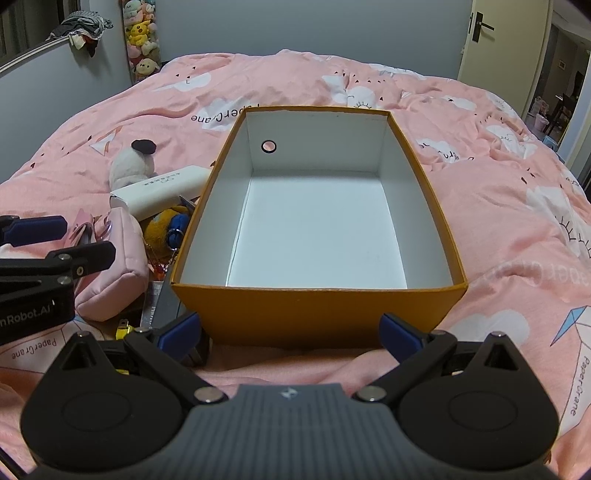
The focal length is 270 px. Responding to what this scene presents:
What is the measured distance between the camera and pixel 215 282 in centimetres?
28.8

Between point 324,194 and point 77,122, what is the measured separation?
27.48 inches

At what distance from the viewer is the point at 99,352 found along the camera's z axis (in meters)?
0.063

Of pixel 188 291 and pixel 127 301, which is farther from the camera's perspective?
pixel 127 301

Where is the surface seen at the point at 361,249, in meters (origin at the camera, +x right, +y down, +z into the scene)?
(0.089, 0.001, 0.346)

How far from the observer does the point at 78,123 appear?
20.64 inches

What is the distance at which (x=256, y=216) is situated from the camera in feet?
1.290

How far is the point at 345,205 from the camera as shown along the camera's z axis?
396 mm

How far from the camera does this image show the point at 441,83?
950mm

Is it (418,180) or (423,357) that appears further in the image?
(418,180)

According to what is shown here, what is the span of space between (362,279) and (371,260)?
32 mm

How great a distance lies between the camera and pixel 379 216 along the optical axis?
1.240 feet

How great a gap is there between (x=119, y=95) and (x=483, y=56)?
92.03 inches

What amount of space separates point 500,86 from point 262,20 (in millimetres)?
1947

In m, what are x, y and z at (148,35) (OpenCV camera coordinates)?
(-1.093, -1.638, 1.433)

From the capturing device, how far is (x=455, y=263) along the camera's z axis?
0.626ft

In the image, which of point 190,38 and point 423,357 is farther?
point 190,38
